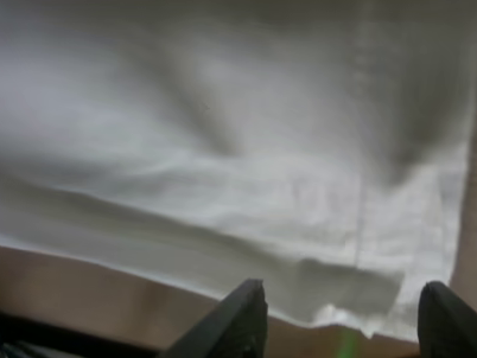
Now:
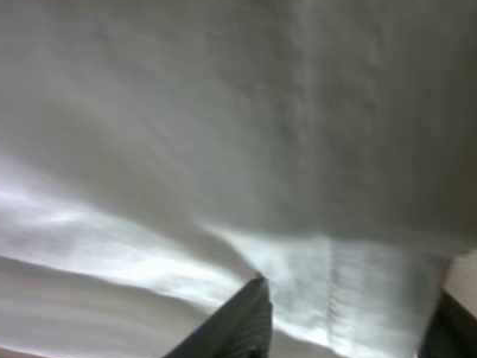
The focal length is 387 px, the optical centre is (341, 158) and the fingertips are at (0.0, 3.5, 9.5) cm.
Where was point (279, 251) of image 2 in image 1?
[322, 191]
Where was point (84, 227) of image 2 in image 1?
[176, 174]
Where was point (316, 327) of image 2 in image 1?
[344, 255]
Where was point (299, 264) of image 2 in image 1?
[336, 203]
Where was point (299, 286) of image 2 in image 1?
[334, 224]
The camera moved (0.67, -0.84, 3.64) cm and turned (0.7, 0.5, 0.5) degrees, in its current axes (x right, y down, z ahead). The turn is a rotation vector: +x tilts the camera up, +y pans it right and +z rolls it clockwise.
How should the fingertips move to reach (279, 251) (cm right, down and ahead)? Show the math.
Same point in image 1: (322, 191)
Lens distortion: small
Without the rotation = (322, 191) rotated by (-0.7, -0.5, -0.5) degrees = (319, 196)
Shift in y = 196 - 251 = -55 px
Pixels from centre = 196 - 158 = 38 px
Depth = (focal length × move down - pixels from centre × move ahead) / shift = (387 × (-0.84) - 38 × 3.64) / (-55) = (-325.08 - 138.32) / (-55) = -463.4 / (-55) = 8.4 cm
Right of the camera = (x - centre x) × depth / focal length = (279 - 341) × 8.4 / 387 = -1.3 cm
Down from the camera = (y - centre y) × depth / focal length = (251 - 158) × 8.4 / 387 = 2.0 cm
From the fingertips = (right, down, depth) - fingertips = (-1.3, 2.0, 8.4) - (0.0, 3.5, 9.5) = (-1.3, -1.5, -1.1) cm
Would closing now pinch that exact spot? maybe
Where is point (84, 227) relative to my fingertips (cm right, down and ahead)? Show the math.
Same point in image 1: (176, 174)
Lens distortion: small
Without the rotation = (176, 174) rotated by (-0.7, -0.5, -0.5) degrees = (172, 180)
Shift in x = 172 - 84 = 88 px
Pixels from centre = 172 - 341 = -169 px
Depth = (focal length × move right - pixels from centre × move ahead) / shift = (387 × 0.67 - (-169) × 3.64) / 88 = (259.29 - (-615.16)) / 88 = 874.45 / 88 = 9.9 cm
Right of the camera = (x - centre x) × depth / focal length = (84 - 341) × 9.9 / 387 = -6.6 cm
Down from the camera = (y - centre y) × depth / focal length = (227 - 158) × 9.9 / 387 = 1.8 cm
From the fingertips = (right, down, depth) - fingertips = (-6.6, 1.8, 9.9) - (0.0, 3.5, 9.5) = (-6.6, -1.7, 0.4) cm
Would closing now pinch that exact spot? no
